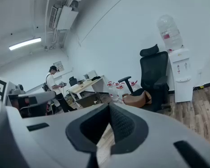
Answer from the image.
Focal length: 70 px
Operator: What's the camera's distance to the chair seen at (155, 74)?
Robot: 892 mm
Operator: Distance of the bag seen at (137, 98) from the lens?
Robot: 755 mm
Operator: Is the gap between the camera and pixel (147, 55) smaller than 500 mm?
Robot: no
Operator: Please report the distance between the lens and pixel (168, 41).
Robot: 587 mm
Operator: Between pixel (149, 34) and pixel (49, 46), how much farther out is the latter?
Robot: 1771 mm
